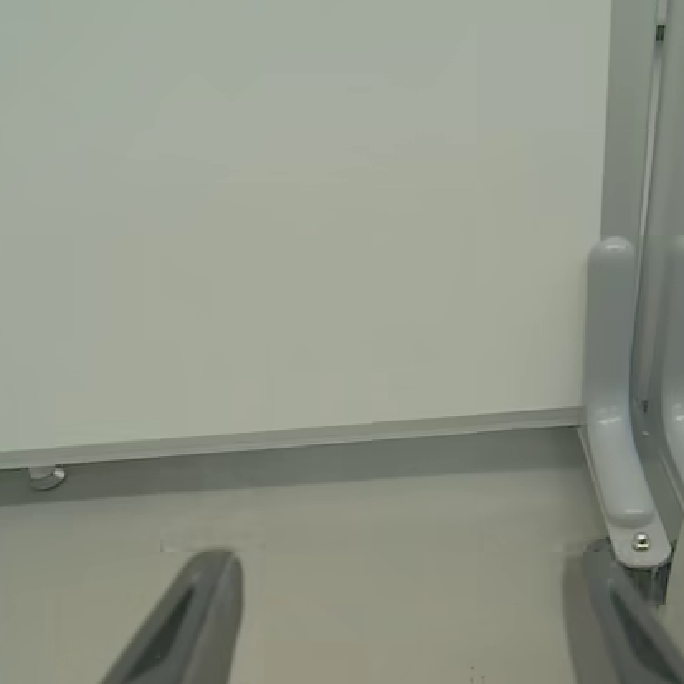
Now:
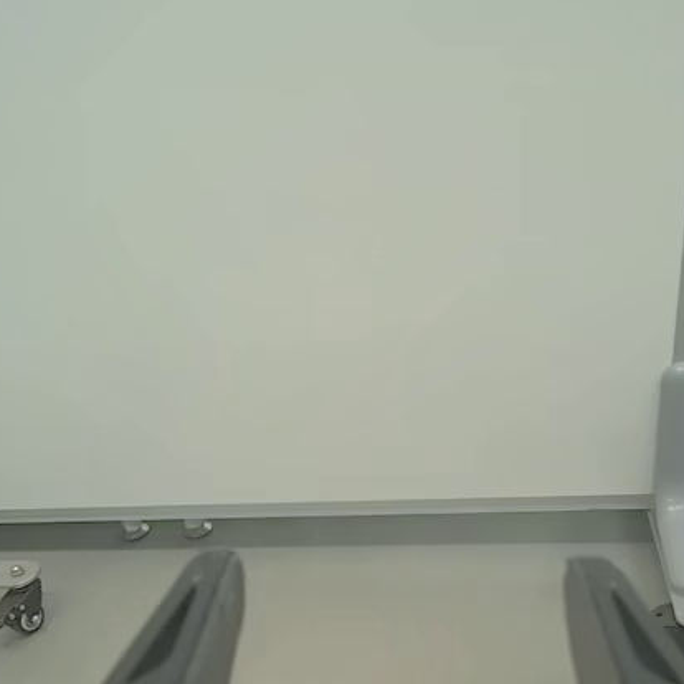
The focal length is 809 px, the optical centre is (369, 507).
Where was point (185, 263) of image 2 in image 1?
out of view
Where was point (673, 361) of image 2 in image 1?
[601, 237]
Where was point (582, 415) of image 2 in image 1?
[495, 313]
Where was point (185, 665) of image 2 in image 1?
on the gripper
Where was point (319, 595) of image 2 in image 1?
[192, 551]
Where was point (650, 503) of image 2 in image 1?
[580, 417]
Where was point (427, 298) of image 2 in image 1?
[291, 167]
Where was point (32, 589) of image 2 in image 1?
out of view
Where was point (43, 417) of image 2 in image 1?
out of view
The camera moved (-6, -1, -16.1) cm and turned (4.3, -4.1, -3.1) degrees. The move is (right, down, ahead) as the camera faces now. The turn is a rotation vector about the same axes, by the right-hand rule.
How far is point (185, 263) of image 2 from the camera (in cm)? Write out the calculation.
In image 1: out of view, so can't triangulate
Depth by eye ≈ 82.5 cm
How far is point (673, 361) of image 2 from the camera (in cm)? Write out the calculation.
In image 1: (601, 237)
Lens distortion: small
With the camera's turn undone = (601, 237) rotated by (-4.3, 4.1, 3.1) degrees = (672, 312)
Parallax in y = 312 - 361 = -49 px
Pixels from centre = 312 - 507 = -195 px
Depth = (focal length · move down - pixels from centre · move ahead) / parallax = (809 · (-1) - (-195) · (-16.1)) / (-49) = (-809 - 3139.5) / (-49) = -3948.5 / (-49) = 80.6 cm
